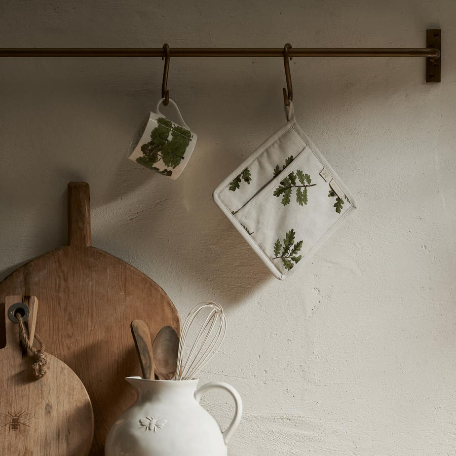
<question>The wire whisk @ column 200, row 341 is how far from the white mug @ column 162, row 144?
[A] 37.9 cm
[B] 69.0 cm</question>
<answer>A</answer>
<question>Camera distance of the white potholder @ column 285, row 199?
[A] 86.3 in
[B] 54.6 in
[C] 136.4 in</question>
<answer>B</answer>
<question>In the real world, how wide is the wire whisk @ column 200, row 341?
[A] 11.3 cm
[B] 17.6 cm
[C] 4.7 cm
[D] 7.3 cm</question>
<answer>D</answer>
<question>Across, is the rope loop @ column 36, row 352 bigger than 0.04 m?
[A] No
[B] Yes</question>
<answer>A</answer>
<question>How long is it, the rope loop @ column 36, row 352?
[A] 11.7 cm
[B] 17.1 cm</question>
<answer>A</answer>
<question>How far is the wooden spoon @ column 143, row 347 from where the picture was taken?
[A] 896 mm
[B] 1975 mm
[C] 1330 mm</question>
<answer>C</answer>
